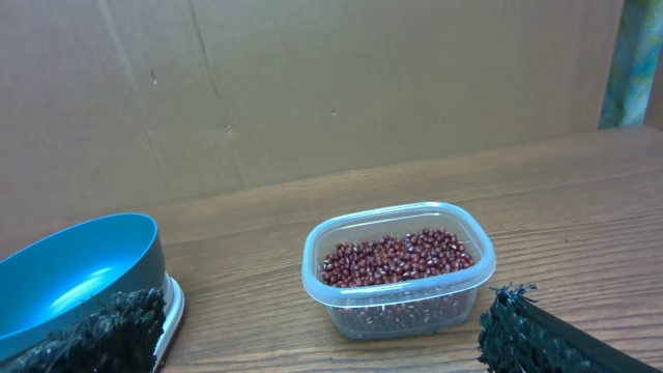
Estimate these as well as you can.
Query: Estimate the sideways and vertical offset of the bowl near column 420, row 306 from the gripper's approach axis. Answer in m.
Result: Right 0.071m and down 0.125m.
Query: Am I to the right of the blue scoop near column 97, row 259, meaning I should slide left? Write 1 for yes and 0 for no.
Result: 1
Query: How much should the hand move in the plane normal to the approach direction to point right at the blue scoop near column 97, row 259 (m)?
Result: Left 0.267m and down 0.166m.
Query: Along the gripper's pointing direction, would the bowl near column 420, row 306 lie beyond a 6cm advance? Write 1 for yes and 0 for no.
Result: 1
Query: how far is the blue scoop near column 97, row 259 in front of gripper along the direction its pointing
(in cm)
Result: 23.9cm.
